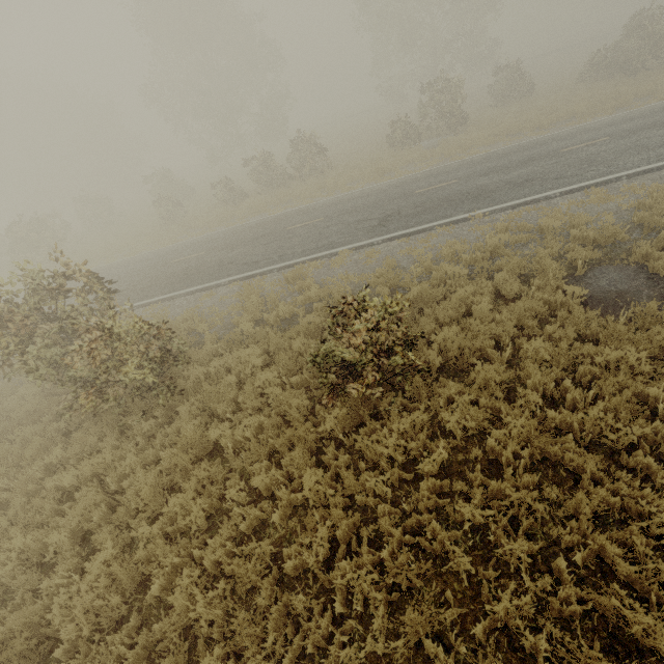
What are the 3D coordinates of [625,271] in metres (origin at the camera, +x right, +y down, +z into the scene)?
(6.57, -1.36, 7.44)

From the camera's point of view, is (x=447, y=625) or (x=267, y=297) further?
(x=267, y=297)

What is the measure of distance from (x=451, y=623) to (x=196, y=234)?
20458 mm

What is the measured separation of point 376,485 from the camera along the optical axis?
4789 mm

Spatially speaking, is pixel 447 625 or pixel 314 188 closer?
pixel 447 625

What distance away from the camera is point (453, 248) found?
928cm

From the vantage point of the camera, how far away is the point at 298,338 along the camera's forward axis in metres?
7.67

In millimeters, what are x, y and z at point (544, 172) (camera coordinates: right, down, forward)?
(7724, -5797, 12086)

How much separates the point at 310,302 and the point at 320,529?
257 inches

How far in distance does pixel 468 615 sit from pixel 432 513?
1.12 metres

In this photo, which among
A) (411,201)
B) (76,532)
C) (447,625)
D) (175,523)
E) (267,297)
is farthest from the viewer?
(411,201)

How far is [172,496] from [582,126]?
2158 cm

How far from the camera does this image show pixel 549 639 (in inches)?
132

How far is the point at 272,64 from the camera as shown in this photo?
1337 inches

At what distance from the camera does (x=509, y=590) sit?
3.37 meters

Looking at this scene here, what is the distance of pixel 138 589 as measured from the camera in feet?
15.8

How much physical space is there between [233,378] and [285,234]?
28.8 ft

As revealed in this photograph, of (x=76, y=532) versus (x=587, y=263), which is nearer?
(x=76, y=532)

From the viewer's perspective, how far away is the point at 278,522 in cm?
480

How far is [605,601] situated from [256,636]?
3.67 metres

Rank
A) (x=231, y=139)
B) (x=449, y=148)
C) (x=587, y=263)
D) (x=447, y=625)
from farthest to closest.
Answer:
(x=231, y=139), (x=449, y=148), (x=587, y=263), (x=447, y=625)

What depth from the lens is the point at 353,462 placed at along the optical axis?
550 centimetres
